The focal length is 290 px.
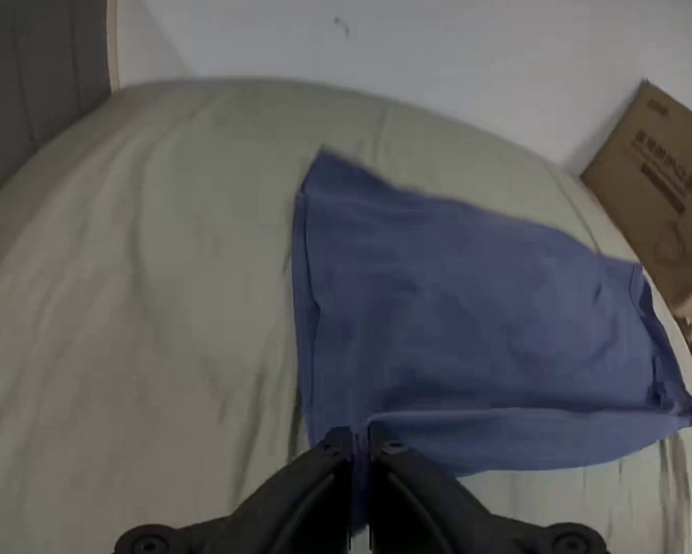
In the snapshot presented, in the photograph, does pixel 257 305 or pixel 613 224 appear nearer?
pixel 257 305

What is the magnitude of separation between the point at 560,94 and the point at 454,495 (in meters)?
1.02

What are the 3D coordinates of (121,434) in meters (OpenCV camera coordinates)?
(-0.142, 0.092, 0.130)

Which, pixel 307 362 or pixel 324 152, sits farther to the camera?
pixel 324 152

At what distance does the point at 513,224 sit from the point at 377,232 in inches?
8.09

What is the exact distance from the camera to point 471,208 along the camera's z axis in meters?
0.34

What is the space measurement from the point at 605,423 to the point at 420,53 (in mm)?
807

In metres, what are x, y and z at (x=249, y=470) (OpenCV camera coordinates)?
(-0.057, 0.110, 0.138)

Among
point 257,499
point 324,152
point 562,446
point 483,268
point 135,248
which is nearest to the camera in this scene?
point 257,499

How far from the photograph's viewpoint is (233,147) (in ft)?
1.16

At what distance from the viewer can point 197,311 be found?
0.647 ft

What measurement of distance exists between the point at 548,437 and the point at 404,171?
366 millimetres

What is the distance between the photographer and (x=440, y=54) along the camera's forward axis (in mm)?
583

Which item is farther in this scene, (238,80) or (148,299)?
(238,80)

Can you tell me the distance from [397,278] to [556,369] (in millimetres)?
175

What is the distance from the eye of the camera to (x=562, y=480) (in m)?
0.16

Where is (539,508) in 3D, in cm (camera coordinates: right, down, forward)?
(15.1, 17.6, 14.5)

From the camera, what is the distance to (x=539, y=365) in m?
0.22

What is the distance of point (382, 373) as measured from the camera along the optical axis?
19.0 centimetres

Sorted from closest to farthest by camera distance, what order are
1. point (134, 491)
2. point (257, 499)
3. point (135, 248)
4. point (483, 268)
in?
point (257, 499), point (134, 491), point (135, 248), point (483, 268)

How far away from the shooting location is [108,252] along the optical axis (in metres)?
0.21

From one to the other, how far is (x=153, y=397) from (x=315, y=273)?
0.495 ft

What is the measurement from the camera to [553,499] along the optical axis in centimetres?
15.0
